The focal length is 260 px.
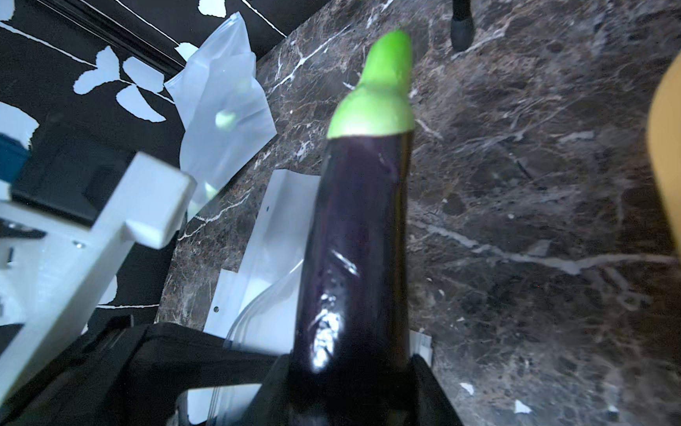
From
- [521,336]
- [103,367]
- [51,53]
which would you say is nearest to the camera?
[103,367]

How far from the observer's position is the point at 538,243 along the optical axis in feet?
0.509

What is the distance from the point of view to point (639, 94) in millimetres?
142

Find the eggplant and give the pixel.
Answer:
(358, 235)

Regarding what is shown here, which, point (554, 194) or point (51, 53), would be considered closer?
point (554, 194)

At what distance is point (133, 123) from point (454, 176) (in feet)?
2.232

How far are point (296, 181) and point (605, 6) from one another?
299mm

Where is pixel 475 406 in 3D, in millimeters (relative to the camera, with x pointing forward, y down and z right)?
(155, 107, 81)

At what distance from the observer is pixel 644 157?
0.441 ft

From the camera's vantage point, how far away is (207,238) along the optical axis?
0.473 meters

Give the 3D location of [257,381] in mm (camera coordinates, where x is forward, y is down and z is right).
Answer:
(121, 71, -37)

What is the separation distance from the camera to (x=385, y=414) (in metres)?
0.066

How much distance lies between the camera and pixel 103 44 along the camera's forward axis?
561mm

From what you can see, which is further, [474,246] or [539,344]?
[474,246]

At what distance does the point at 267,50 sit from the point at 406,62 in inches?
22.17

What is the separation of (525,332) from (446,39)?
233 mm

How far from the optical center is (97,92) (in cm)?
54.8

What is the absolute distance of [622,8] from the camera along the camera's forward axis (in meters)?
0.157
